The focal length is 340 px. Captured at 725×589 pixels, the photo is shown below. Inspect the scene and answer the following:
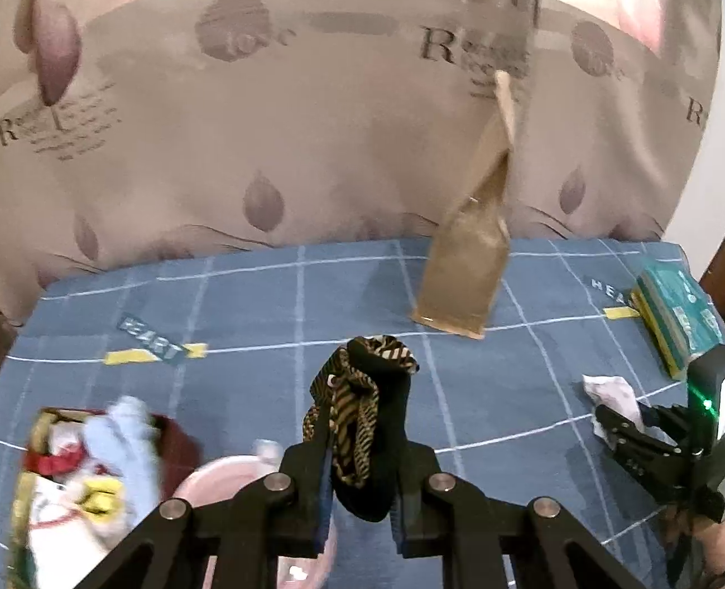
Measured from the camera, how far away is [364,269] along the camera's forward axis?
16.46 inches

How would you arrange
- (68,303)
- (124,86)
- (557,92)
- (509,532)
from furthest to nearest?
1. (68,303)
2. (557,92)
3. (124,86)
4. (509,532)

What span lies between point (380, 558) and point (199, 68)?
47.4 cm

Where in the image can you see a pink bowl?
(230,491)

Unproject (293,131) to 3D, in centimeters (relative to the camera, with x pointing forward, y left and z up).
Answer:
(35.4, 7.7, 18.6)

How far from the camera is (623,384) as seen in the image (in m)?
0.265

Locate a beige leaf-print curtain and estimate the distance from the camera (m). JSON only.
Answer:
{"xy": [253, 134], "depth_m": 0.347}

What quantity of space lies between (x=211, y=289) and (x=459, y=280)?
28.7cm

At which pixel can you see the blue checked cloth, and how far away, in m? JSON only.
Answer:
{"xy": [264, 318], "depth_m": 0.359}

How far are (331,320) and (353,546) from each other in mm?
223

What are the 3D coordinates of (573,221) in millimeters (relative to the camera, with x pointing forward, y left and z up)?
(480, -346, 127)

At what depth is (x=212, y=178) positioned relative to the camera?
0.376 metres

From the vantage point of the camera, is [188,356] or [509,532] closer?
[509,532]

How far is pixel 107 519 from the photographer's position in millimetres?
144

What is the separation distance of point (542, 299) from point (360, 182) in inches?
10.55

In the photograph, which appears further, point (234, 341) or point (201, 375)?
point (234, 341)

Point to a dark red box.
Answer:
(85,474)

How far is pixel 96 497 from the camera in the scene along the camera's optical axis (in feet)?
0.508

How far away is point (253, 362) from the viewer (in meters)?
0.316

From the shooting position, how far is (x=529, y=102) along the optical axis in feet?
1.095

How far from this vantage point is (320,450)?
8.4 centimetres
